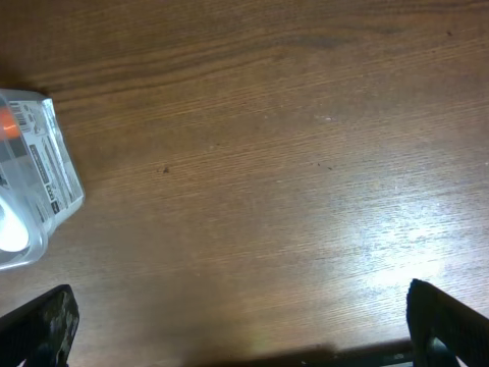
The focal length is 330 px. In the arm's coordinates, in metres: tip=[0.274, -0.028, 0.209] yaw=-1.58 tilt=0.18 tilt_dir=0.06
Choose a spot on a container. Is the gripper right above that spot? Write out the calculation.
Container: at (13, 146)
Spot straight below the gripper: (234, 162)
Offset right in the image ≈ -0.154 m
Offset up in the image ≈ 0.026 m
Image right, in the arm's axes = (cos(yaw), sin(yaw)) = (cos(-1.58), sin(-1.58)) = (-0.009, -1.000)
Image up, in the arm's axes = (-sin(yaw), cos(yaw)) = (1.000, -0.009)
Move = offset right * image right + offset up * image up = -0.154 * (-0.009, -1.000) + 0.026 * (1.000, -0.009) = (0.027, 0.154) m
New position = tip + move = (0.274, -0.028) + (0.027, 0.154) = (0.301, 0.126) m
Length of the move = sqrt(0.027^2 + 0.154^2) = 0.156 m
Lined up (within 0.02 m)? 0.156 >= 0.02, so no
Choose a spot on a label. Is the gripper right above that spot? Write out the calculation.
Label: at (56, 172)
Spot straight below the gripper: (234, 162)
Offset right in the image ≈ -0.149 m
Offset up in the image ≈ -0.002 m
Image right, in the arm's axes = (cos(yaw), sin(yaw)) = (cos(-1.58), sin(-1.58)) = (-0.009, -1.000)
Image up, in the arm's axes = (-sin(yaw), cos(yaw)) = (1.000, -0.009)
Move = offset right * image right + offset up * image up = -0.149 * (-0.009, -1.000) + (-0.002) * (1.000, -0.009) = (-0.001, 0.149) m
New position = tip + move = (0.274, -0.028) + (-0.001, 0.149) = (0.273, 0.121) m
Length of the move = sqrt((-0.001)^2 + 0.149^2) = 0.149 m
Lined up (within 0.02 m)? 0.149 >= 0.02, so no
